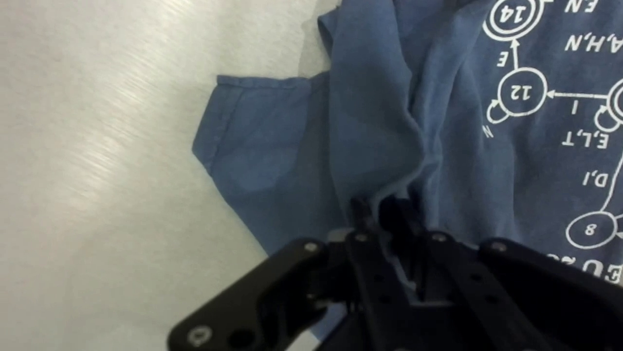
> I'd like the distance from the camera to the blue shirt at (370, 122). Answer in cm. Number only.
16.2
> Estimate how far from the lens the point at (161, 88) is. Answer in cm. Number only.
21.1
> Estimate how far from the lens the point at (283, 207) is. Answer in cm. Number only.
21.4
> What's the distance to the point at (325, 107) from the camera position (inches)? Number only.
7.9
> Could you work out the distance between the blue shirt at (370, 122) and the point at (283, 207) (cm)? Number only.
8.0
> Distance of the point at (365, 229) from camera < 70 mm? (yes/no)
no
